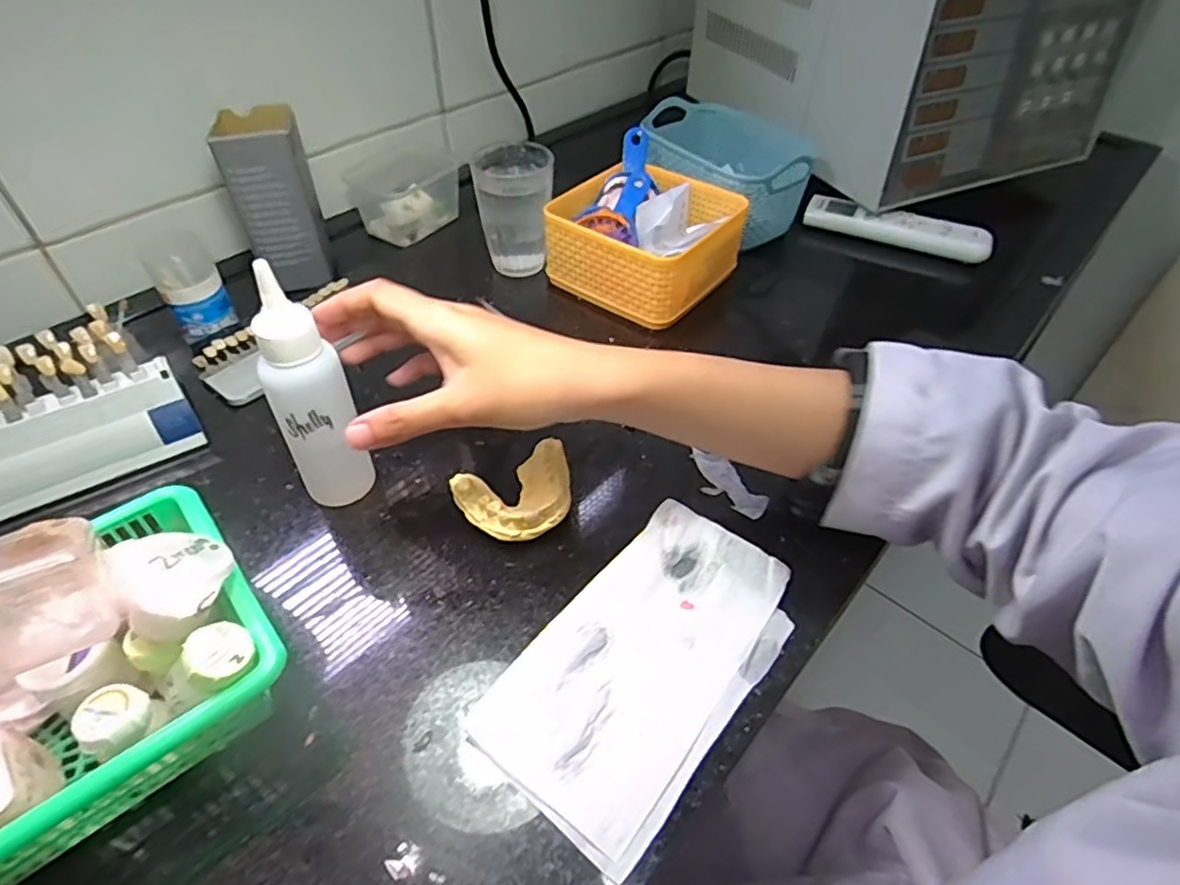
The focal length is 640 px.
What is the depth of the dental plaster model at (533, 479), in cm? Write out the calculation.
Opposite edges: (457, 508), (568, 464)
Real size ≈ 7.0 cm
Size in the image = √((568 - 457)² + (508 - 464)²) = 119 px
Distance from the camera = focal length × real size / size in the image = 640 × 7.0 / 119 = 37.6 cm
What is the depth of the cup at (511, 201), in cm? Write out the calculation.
Opposite edges: (508, 143), (530, 276)
Real size ≈ 11.5 cm
Size in the image = √((530 - 508)² + (276 - 143)²) = 135 px
Distance from the camera = focal length × real size / size in the image = 640 × 11.5 / 135 = 54.5 cm
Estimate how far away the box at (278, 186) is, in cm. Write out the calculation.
Opposite edges: (250, 109), (302, 291)
Real size ≈ 16.0 cm
Size in the image = √((302 - 250)² + (291 - 109)²) = 189 px
Distance from the camera = focal length × real size / size in the image = 640 × 16.0 / 189 = 54.2 cm
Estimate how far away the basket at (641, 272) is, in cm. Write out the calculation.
Opposite edges: (545, 244), (740, 244)
Real size ≈ 16.7 cm
Size in the image = 740 - 545 = 195 px
Distance from the camera = focal length × real size / size in the image = 640 × 16.7 / 195 = 54.8 cm
